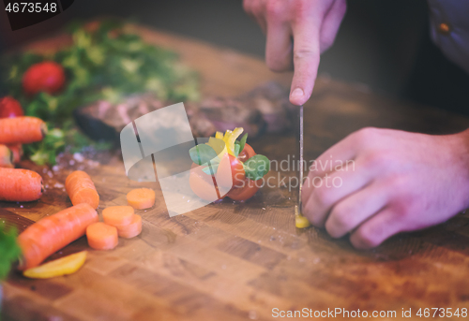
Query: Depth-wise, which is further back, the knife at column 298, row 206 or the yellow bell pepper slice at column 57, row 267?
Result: The knife.
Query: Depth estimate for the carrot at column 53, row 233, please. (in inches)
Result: 13.0in.
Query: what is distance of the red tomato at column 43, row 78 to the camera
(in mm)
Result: 543mm.
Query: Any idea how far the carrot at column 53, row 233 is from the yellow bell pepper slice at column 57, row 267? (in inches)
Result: 1.0in.
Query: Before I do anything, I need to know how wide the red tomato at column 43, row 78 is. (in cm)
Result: 4.6cm.
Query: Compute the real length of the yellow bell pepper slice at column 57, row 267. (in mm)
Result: 39mm.
